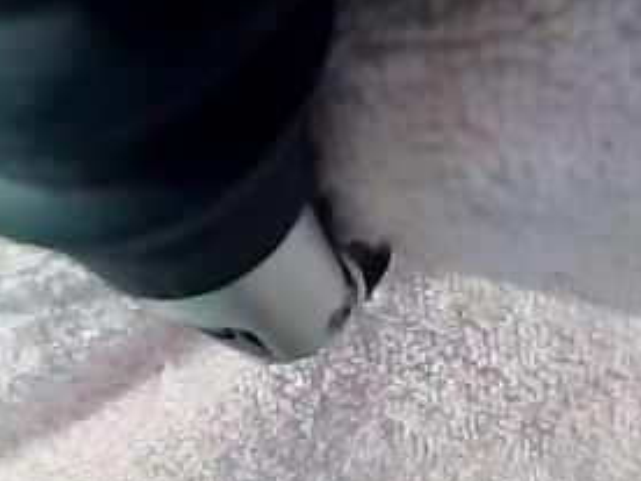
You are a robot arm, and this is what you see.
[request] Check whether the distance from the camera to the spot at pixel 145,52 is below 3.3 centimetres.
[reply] No
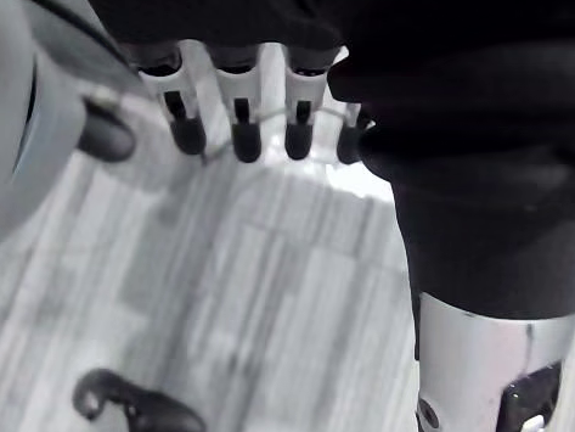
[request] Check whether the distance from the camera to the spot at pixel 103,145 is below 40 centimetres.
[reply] No
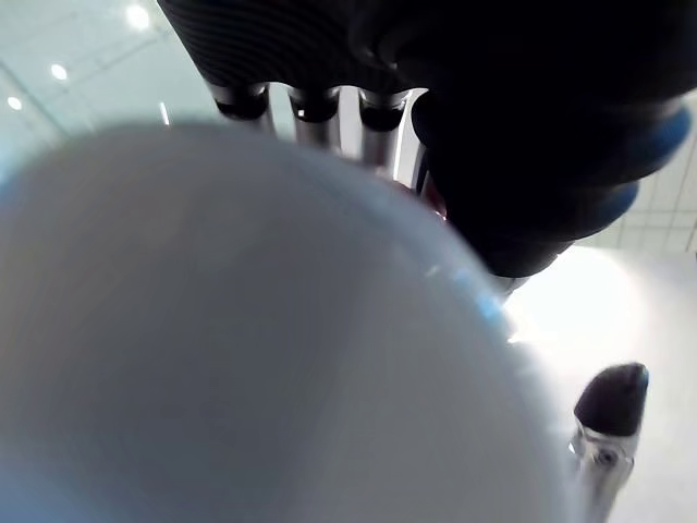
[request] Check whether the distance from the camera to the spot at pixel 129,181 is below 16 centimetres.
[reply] Yes
